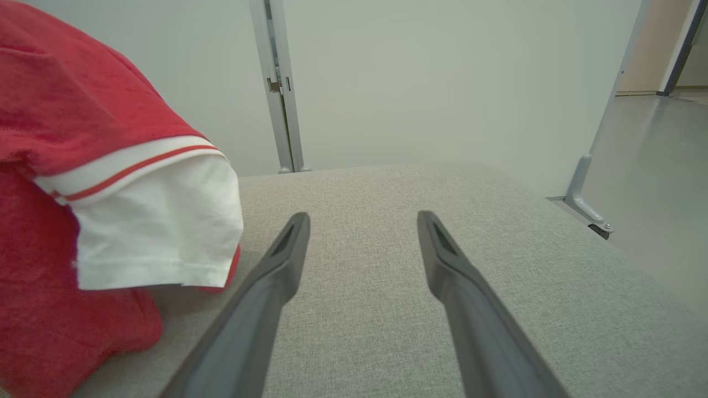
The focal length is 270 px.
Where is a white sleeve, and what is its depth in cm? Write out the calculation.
Location: (190, 202)
Edges: (133, 147), (150, 285)
Span in pixels = √((150 - 133)² + (285 - 147)²) = 139 px
Physical span ≈ 8.9 cm
Distance from the camera = focal length · physical span / span in pixels = 270 · 8.9 / 139 = 17.3 cm
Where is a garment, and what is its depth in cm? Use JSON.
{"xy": [94, 122], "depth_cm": 15.2}
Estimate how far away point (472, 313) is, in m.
0.067
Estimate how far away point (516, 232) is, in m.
0.332
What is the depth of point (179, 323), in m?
0.230
